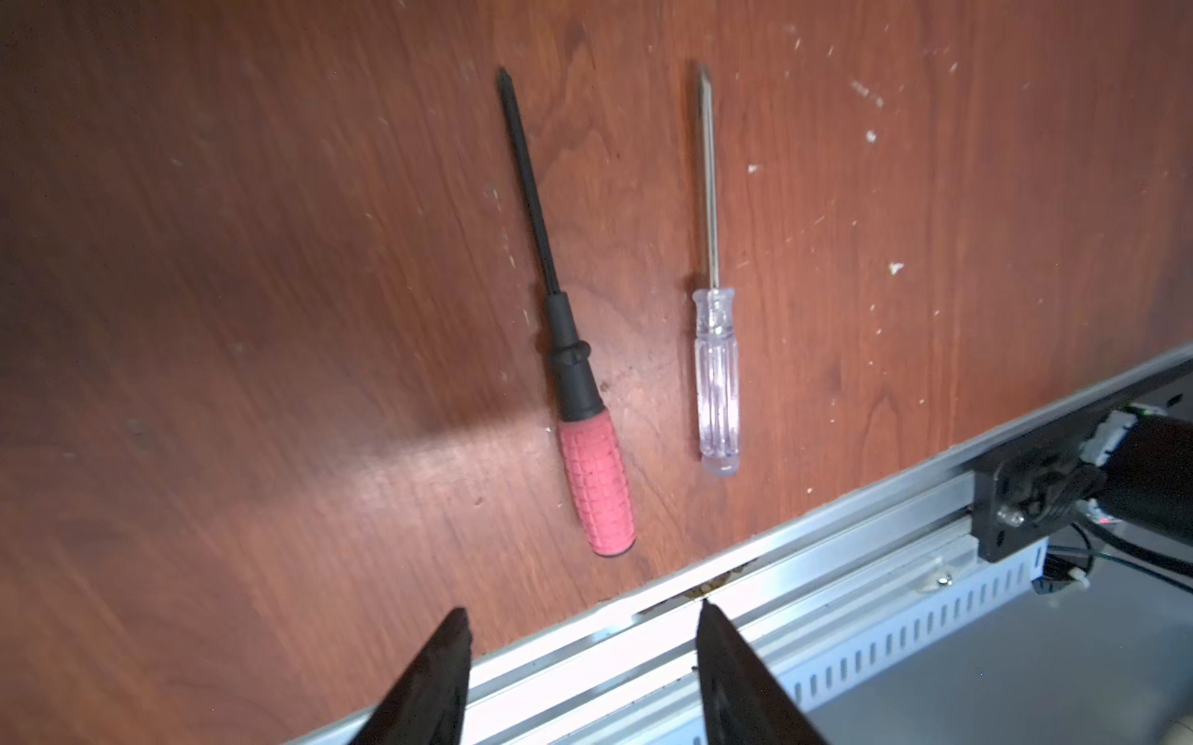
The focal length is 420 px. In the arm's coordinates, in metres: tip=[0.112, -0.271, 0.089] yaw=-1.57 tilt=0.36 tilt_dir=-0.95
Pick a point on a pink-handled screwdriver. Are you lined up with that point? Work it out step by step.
Pink-handled screwdriver: at (574, 387)
Going straight down, the gripper lands at: (531, 459)
Offset right in the image ≈ 0.014 m
Offset up in the image ≈ 0.031 m
Image right, in the arm's axes = (cos(yaw), sin(yaw)) = (cos(-1.57), sin(-1.57)) = (0.001, -1.000)
Image up, in the arm's axes = (-sin(yaw), cos(yaw)) = (1.000, 0.001)
Move = offset right · image right + offset up · image up = 0.014 · (0.001, -1.000) + 0.031 · (1.000, 0.001) = (0.031, -0.014) m
New position = tip + move = (0.112, -0.271) + (0.031, -0.014) = (0.143, -0.285) m
Length of the move = √(0.031² + (-0.014)²) = 0.034 m
Lined up (within 0.02 m)? 0.034 ≥ 0.02, so no
